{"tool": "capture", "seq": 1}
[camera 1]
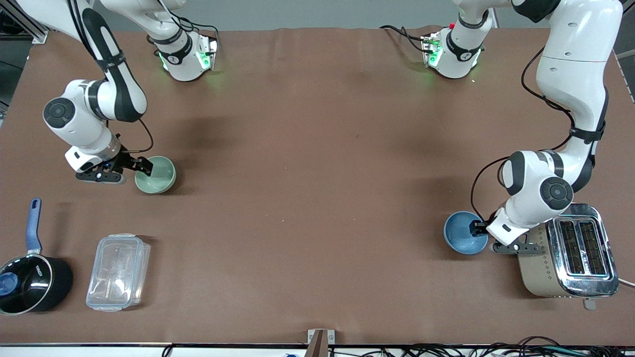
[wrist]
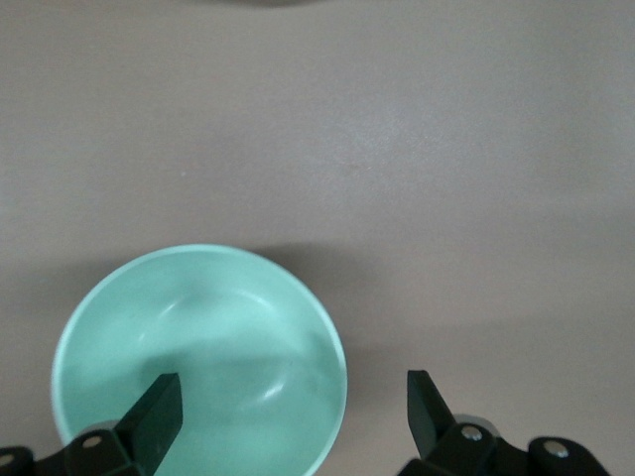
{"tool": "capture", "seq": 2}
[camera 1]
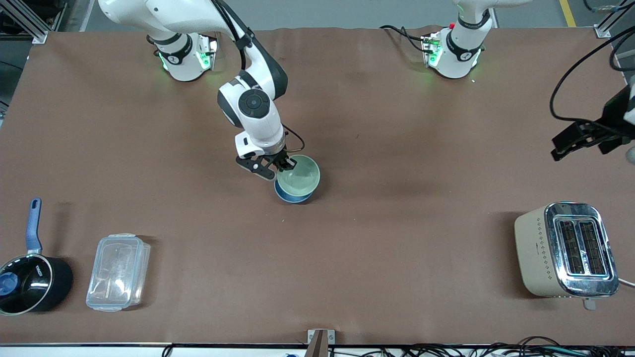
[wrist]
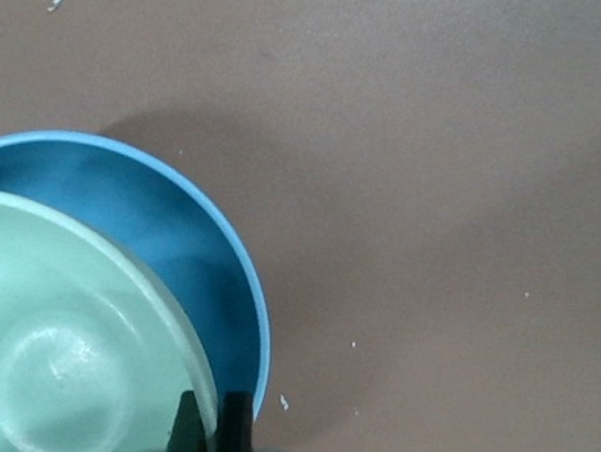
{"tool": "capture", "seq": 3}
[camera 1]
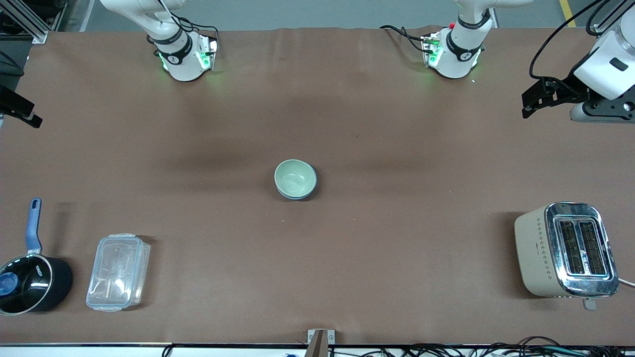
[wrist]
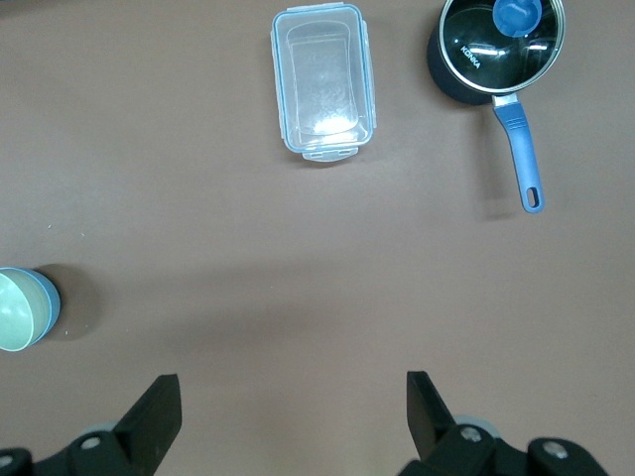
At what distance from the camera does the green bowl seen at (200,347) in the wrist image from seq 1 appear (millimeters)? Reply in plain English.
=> The z-distance from the camera to the green bowl seen at (200,347) in the wrist image from seq 1 is 211 millimetres.
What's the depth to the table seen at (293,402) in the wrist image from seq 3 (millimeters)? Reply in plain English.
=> The table seen at (293,402) in the wrist image from seq 3 appears at a camera distance of 664 millimetres.
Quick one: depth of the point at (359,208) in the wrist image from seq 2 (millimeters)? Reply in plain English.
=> The point at (359,208) in the wrist image from seq 2 appears at a camera distance of 228 millimetres.
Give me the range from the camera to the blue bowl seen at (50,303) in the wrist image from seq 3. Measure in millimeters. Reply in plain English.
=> From where the picture was taken, the blue bowl seen at (50,303) in the wrist image from seq 3 is about 618 millimetres away.
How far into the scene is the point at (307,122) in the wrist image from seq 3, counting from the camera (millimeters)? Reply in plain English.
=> Relative to the camera, the point at (307,122) in the wrist image from seq 3 sits at a depth of 584 millimetres.
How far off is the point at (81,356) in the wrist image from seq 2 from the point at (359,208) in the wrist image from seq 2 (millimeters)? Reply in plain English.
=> The point at (81,356) in the wrist image from seq 2 lies at a distance from the point at (359,208) in the wrist image from seq 2 of about 113 millimetres.
